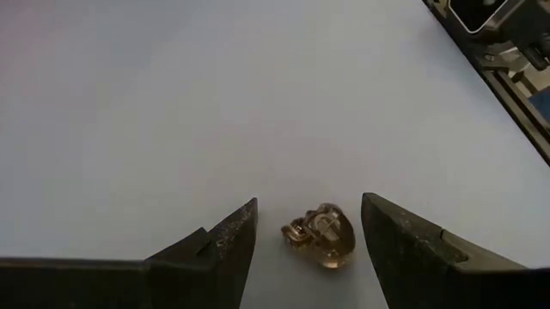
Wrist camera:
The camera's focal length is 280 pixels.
Prompt: Tell me the width of the small amber skull-like trinket in the real world. Tell me briefly.
Response: About 0.8 in, judging by the image.

Prompt: How far does the small amber skull-like trinket lie from the point of view of this shot? Tell me briefly.
Response: Maybe 3.9 in.

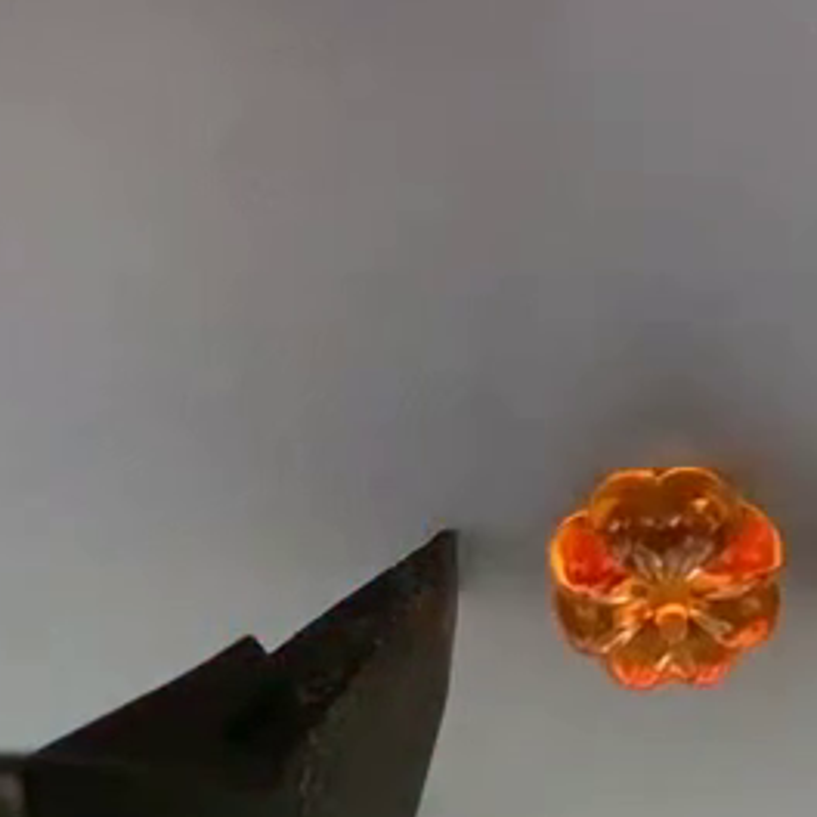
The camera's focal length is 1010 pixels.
Prompt: Tell me the width of the orange pumpkin in the real world. Tell me briefly.
Response: About 0.9 in, judging by the image.

Prompt: How far does the orange pumpkin lie from the point of view of this shot? Tell me briefly.
Response: Maybe 3.9 in.

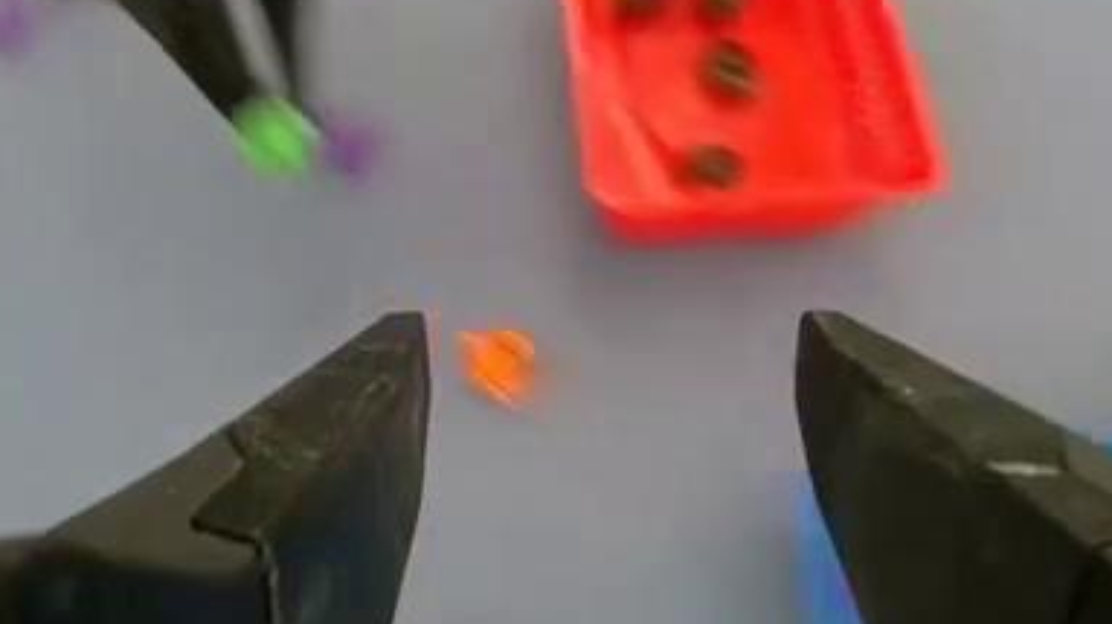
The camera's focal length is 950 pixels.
Prompt: Tell me the width of the orange trinket in the real world. Tell me briefly.
Response: About 1.0 in, judging by the image.

Prompt: How far does the orange trinket lie from the point of view of this shot? Tell me briefly.
Response: Maybe 12.7 in.

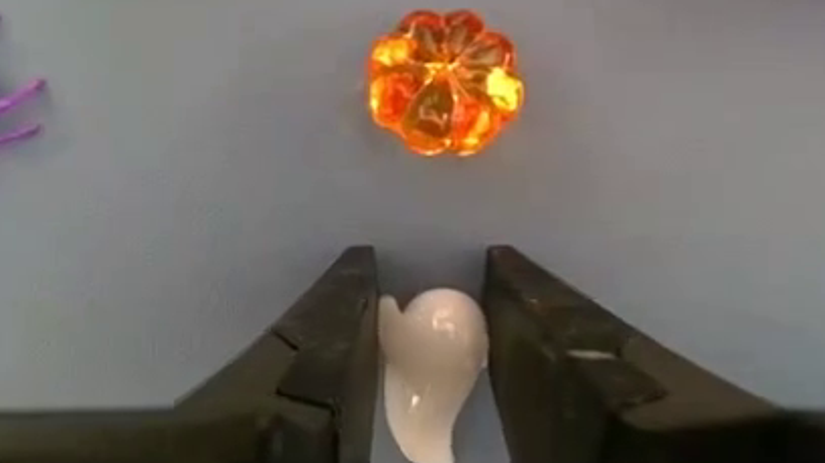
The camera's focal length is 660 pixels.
Prompt: Tell me the width of the orange translucent pumpkin trinket near (443, 81) in the real world. Tell me briefly.
Response: About 0.9 in, judging by the image.

Prompt: How far does the small white plastic ghost trinket near (427, 371) lie from the point of view of this shot? Tell me briefly.
Response: Maybe 3.9 in.

